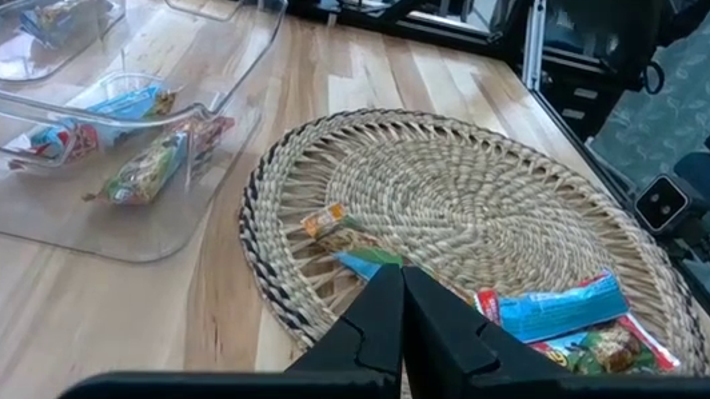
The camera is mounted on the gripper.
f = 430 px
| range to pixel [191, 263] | 27 cm |
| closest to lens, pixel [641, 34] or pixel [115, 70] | Pixel [641, 34] |
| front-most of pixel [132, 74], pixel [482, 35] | Pixel [132, 74] |
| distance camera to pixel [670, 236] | 40 cm |
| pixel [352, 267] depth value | 29 cm |
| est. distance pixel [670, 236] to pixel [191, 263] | 42 cm |
